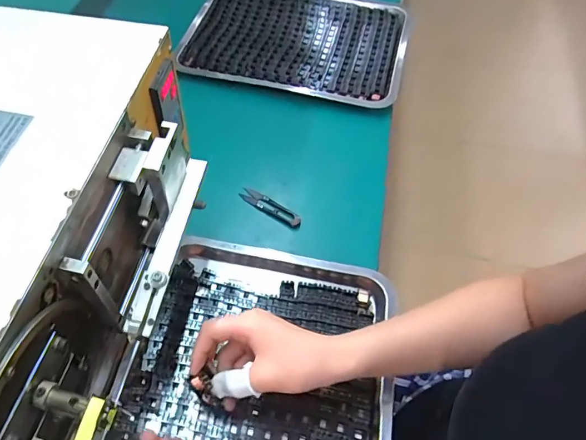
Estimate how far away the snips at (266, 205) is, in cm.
61.4
